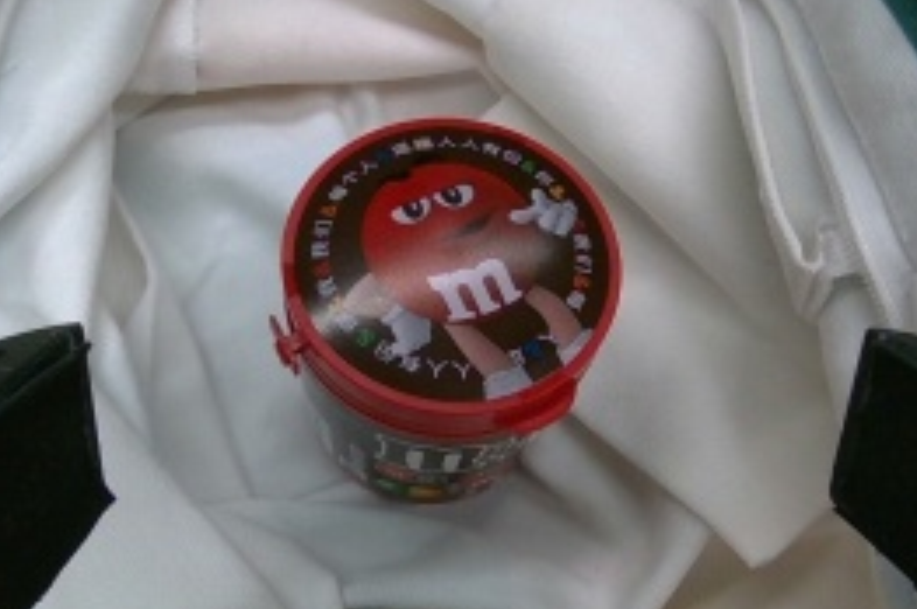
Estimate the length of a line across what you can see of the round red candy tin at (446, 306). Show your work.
True span ≈ 6.6 cm
Edge pixels: (315, 175), (557, 417)
Apparent span = sqrt((557 - 315)^2 + (417 - 175)^2) = 342 px
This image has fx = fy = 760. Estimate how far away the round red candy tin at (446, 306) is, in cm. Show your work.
Depth = focal length * true span / apparent span = 760 * 6.6 / 342 = 14.7 cm
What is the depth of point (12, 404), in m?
0.075
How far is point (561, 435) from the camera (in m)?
0.206
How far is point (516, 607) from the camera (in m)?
0.167
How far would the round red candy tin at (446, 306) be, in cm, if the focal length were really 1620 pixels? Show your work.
Depth = focal length * true span / apparent span = 1620 * 6.6 / 342 = 31.3 cm
